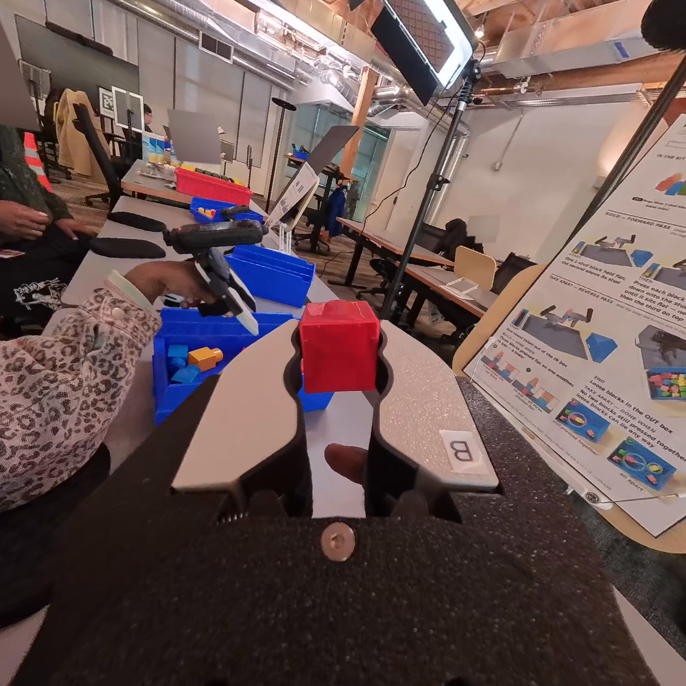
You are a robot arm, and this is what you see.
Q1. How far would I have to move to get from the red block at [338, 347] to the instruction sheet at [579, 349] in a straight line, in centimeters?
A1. They're about 41.9 cm apart.

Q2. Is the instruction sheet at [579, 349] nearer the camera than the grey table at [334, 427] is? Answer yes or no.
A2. yes

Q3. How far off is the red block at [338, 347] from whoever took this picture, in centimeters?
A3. 11.5 cm or so.

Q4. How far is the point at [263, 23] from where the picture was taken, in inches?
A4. It's 188.1 in away.

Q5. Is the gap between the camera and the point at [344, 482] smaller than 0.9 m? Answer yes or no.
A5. yes

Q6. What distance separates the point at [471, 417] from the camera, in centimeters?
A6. Around 7.9 cm.

